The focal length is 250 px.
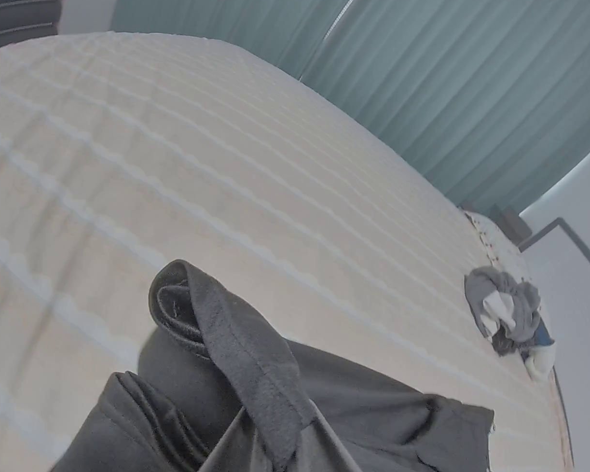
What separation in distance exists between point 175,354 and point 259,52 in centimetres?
176.9

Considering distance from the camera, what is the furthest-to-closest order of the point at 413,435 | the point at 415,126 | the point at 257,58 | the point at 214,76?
the point at 415,126, the point at 257,58, the point at 214,76, the point at 413,435

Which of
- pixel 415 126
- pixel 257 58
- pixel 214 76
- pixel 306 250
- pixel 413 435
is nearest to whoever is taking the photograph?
pixel 413 435

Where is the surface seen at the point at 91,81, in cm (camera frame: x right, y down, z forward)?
(-32.7, -27.0, 30.9)

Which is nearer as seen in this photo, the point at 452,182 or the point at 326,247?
the point at 326,247

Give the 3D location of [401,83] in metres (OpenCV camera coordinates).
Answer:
(0.617, -0.897, 1.312)

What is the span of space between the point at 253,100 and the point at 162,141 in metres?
0.361

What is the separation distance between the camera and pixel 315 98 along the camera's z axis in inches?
41.17

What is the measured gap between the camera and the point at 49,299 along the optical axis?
12.4 centimetres

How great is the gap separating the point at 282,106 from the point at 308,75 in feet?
3.201

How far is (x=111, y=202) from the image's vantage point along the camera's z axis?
0.667ft

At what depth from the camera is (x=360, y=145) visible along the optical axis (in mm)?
853

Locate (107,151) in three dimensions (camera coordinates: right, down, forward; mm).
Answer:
(-210, -104, 238)

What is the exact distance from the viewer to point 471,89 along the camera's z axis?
3.928 ft

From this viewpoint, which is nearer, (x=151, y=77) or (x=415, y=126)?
(x=151, y=77)

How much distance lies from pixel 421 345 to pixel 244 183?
333 mm

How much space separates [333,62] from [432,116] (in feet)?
2.143

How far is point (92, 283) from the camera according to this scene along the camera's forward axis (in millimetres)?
150

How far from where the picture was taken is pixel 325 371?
19.2 centimetres

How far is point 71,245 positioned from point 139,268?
0.199ft

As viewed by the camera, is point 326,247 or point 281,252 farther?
point 326,247

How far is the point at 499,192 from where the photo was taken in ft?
4.786

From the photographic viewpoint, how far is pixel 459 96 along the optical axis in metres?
1.243
